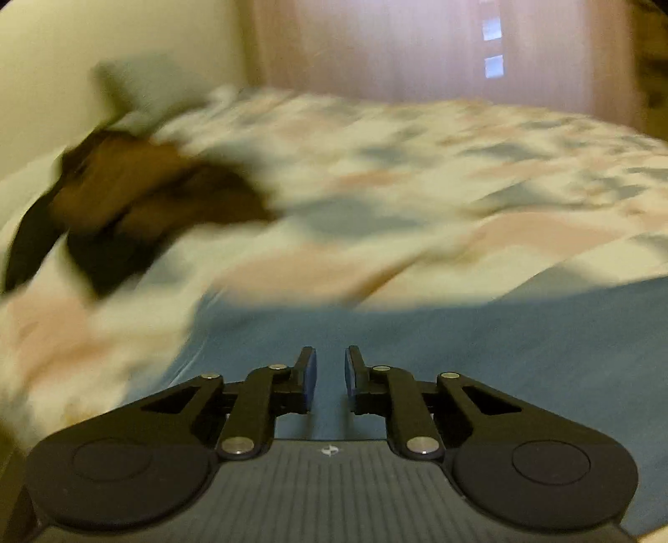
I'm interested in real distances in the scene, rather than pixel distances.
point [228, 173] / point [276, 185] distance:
0.081 m.
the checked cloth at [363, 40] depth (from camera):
Not in view.
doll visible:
No.
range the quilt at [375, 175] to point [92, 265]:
0.394 m.
